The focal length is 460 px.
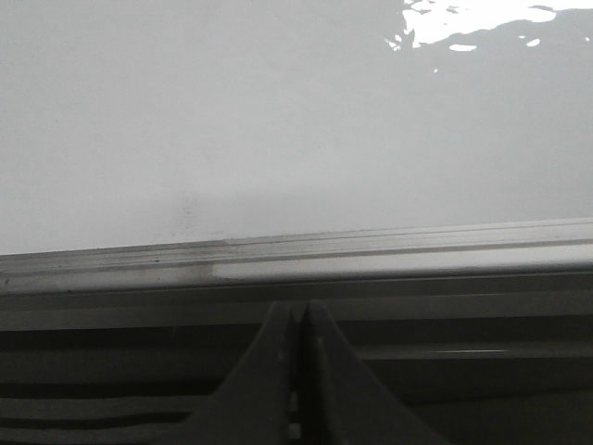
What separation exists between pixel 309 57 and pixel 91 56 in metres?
0.120

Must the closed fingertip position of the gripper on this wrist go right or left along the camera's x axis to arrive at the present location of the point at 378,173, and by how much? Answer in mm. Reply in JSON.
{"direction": "right", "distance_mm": 37}

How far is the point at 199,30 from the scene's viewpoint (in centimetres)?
23.5

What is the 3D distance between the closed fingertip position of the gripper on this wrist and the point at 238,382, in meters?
0.042

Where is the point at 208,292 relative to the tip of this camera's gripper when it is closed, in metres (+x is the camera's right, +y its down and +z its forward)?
(-0.039, 0.006, 0.087)

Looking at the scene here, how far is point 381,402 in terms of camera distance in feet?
0.236

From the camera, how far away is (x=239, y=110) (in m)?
0.225

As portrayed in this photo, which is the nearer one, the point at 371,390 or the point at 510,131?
the point at 371,390

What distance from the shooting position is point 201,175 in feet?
0.741

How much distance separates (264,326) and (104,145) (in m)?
0.180

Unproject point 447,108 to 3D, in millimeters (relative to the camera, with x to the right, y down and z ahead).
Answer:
(66, -42, 202)

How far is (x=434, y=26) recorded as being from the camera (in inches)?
8.16

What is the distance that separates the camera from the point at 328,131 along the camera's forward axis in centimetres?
21.4

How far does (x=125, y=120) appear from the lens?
0.783 feet

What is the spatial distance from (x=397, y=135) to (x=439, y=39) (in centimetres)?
4.7

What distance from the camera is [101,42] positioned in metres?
0.247

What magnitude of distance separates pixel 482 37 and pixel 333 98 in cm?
6.9

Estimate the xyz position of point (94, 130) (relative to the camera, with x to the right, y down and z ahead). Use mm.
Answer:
(-106, -39, 242)

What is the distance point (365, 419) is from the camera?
0.067m

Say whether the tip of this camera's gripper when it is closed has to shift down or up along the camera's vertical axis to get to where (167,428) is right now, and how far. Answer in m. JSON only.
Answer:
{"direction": "down", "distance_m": 0.061}

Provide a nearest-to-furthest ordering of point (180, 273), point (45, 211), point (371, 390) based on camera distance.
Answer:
point (371, 390) → point (180, 273) → point (45, 211)

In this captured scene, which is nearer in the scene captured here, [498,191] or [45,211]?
[498,191]

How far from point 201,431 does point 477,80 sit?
0.186 meters

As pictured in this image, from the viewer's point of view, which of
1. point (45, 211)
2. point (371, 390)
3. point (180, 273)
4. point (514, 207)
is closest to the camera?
point (371, 390)

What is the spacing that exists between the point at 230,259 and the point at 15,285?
11.9 cm

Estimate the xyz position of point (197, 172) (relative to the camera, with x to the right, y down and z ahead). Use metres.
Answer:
(-0.049, -0.015, 0.226)

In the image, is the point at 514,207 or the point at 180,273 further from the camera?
the point at 180,273
